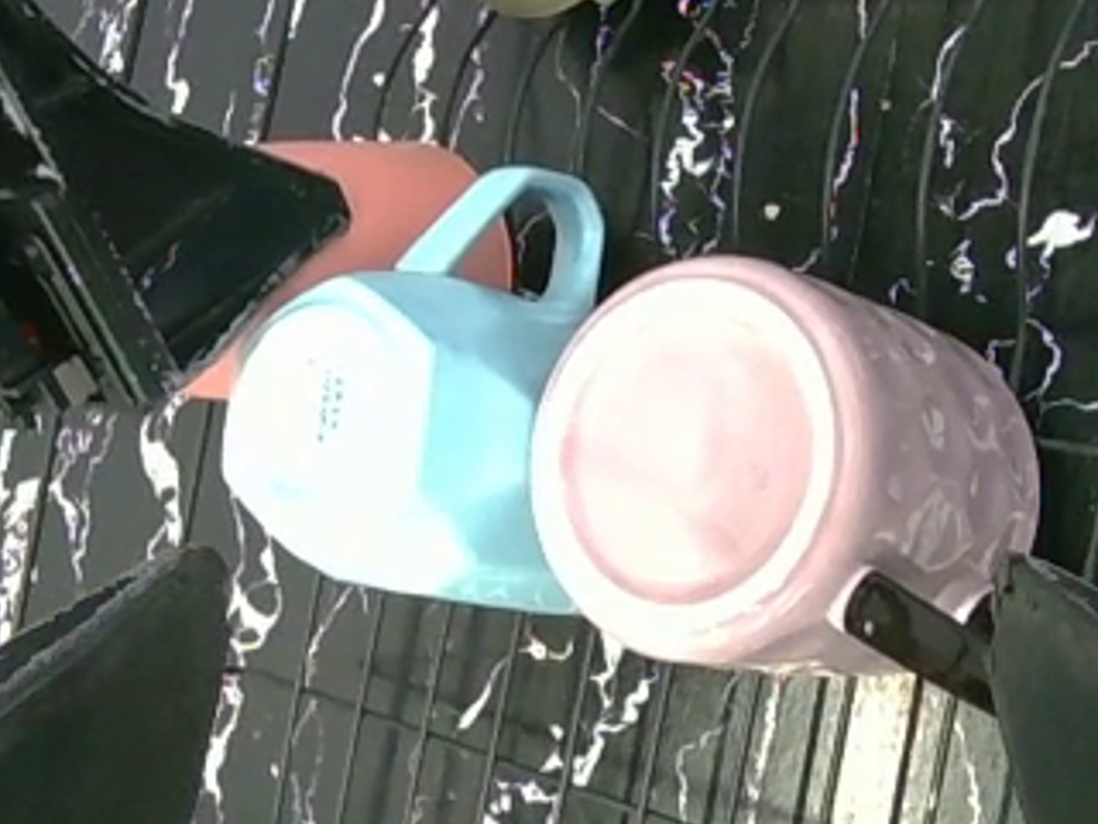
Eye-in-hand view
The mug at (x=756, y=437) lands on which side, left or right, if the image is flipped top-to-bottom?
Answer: Right
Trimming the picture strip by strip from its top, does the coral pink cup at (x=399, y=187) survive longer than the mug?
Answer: No
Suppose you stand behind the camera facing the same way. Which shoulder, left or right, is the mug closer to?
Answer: Right
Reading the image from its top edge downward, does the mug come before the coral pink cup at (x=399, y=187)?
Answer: No
